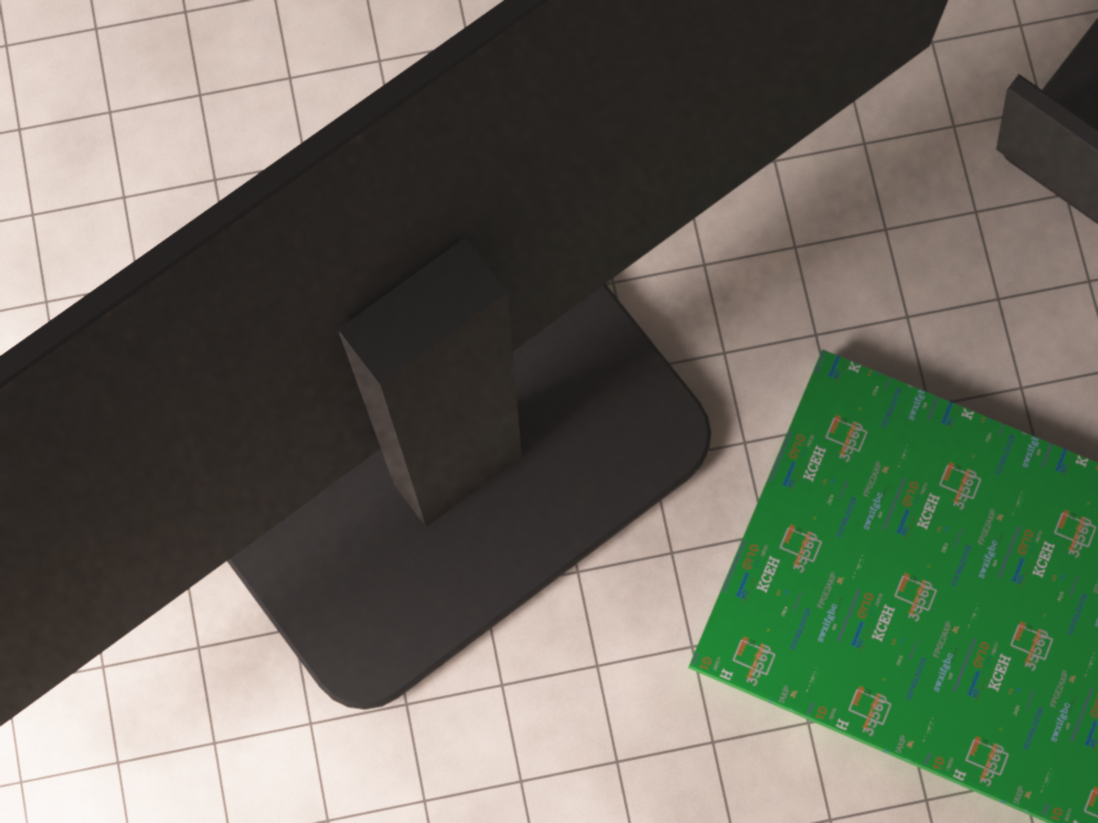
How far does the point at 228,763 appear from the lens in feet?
3.378

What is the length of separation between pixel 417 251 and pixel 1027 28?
0.455m

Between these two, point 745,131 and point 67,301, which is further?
point 67,301

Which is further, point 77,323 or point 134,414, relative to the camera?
point 134,414

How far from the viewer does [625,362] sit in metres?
1.062

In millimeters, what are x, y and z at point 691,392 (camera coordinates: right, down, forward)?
(67, -9, 1060)

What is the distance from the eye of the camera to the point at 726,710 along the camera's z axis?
40.70 inches

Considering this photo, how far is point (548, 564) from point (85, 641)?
22.2cm

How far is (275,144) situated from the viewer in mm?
1099

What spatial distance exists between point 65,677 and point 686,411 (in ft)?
1.010

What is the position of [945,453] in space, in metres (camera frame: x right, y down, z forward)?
(0.184, 0.019, 1.049)

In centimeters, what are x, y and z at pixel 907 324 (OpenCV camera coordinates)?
(17.0, -4.1, 107.6)

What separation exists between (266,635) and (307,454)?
0.540 ft

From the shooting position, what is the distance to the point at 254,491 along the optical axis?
0.902 m

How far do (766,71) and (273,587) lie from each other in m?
0.340

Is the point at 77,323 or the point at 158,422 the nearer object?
the point at 77,323

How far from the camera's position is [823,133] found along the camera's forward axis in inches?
43.24

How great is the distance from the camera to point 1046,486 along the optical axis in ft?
3.430

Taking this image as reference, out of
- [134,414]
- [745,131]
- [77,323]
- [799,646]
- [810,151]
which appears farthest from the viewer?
[810,151]

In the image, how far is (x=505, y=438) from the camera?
993 millimetres

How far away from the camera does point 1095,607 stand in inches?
40.63

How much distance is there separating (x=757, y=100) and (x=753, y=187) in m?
0.191

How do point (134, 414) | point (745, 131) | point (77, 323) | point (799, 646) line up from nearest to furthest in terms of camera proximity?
point (77, 323) → point (134, 414) → point (745, 131) → point (799, 646)
